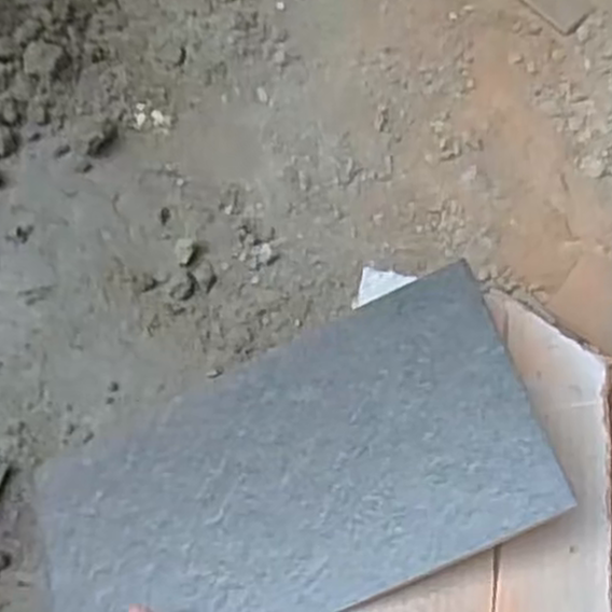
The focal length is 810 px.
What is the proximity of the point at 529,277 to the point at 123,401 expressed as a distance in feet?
1.246

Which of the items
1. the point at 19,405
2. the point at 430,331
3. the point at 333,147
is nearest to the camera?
the point at 430,331

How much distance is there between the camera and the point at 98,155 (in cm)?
86.1

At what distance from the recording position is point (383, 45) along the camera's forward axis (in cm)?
89.6

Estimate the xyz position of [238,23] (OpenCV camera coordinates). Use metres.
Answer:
(-0.063, -0.291, 0.929)

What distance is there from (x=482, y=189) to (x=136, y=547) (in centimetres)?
45.7

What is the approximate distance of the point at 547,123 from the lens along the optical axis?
82.5 cm

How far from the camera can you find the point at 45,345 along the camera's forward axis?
0.775m

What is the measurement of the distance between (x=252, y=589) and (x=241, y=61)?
0.560 metres

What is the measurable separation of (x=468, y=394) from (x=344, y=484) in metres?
0.111

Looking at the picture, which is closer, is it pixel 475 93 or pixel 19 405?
pixel 19 405

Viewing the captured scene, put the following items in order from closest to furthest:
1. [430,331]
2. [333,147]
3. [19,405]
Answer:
1. [430,331]
2. [19,405]
3. [333,147]

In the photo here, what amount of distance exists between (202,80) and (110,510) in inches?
18.11

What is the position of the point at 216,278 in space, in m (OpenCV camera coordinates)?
(-0.079, -0.022, 0.790)

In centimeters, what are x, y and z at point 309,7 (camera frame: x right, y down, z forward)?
(1.1, -31.4, 93.5)

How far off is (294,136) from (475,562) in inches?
19.05

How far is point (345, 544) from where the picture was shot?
1.828ft

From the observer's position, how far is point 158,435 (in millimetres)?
679

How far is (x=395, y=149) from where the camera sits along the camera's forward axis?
839 millimetres

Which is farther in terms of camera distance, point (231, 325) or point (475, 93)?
point (475, 93)

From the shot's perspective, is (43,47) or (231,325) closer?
(231,325)

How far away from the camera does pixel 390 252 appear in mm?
775

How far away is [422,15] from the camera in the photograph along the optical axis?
2.976 feet
